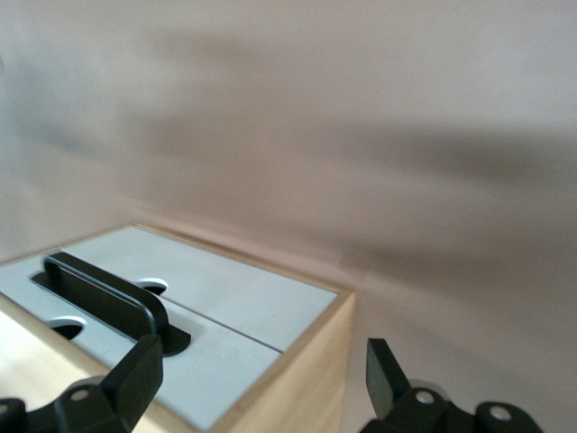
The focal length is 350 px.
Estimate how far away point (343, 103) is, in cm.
29.5
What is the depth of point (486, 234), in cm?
26.6
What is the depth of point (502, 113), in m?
0.238
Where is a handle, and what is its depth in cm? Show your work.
Position in the image: (106, 297)
Opposite edges: (104, 321), (127, 281)
Size in pixels = sqrt((127 - 104)^2 + (321 - 281)^2) = 46 px
True size: about 3.6 cm
Depth = focal length * true size / size in pixels = 350 * 3.6 / 46 = 27.4 cm
